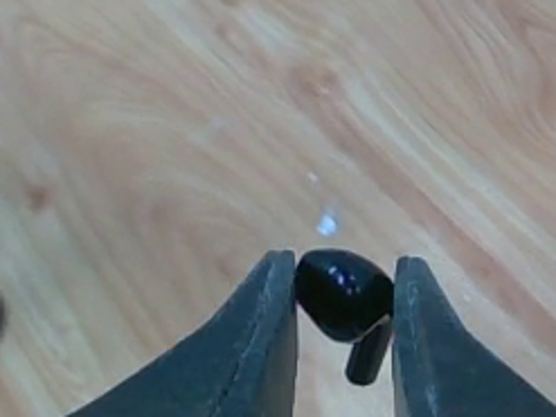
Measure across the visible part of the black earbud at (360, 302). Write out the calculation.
Actual span ≈ 1.4 cm
Opposite edges: (321, 329), (392, 282)
Span in the image = sqrt((392 - 321)^2 + (329 - 282)^2) = 85 px
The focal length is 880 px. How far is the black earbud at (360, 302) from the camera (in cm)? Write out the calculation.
Distance from the camera = focal length * actual span / span in the image = 880 * 1.4 / 85 = 14.5 cm
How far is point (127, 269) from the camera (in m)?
0.460
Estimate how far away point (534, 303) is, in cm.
40.4
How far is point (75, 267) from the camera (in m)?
0.468
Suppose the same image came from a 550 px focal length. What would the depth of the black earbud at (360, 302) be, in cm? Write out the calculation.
Distance from the camera = focal length * actual span / span in the image = 550 * 1.4 / 85 = 9.1 cm
